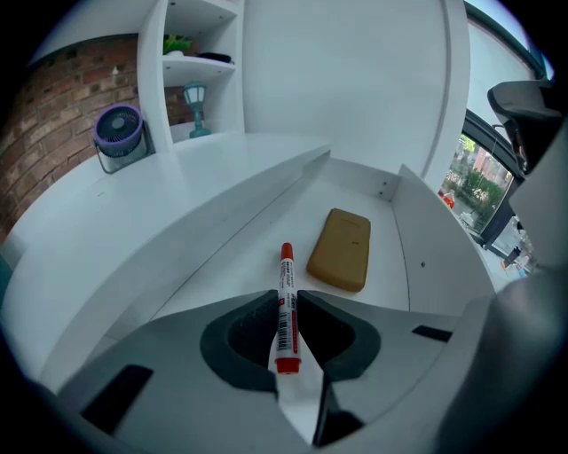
[request] If you measured from the camera, would the spot at [391, 247] or the spot at [216, 139] be closer?
[reply] The spot at [391, 247]
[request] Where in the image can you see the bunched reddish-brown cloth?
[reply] I don't see any bunched reddish-brown cloth in this image.
[request] Give the pixel coordinates of the red-capped white marker.
[reply] [287, 297]
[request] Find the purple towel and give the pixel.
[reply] This image doesn't seem to have a purple towel in it.
[request] What distance is the flat brown case from the camera at? Answer in meters.
[reply] 0.178m
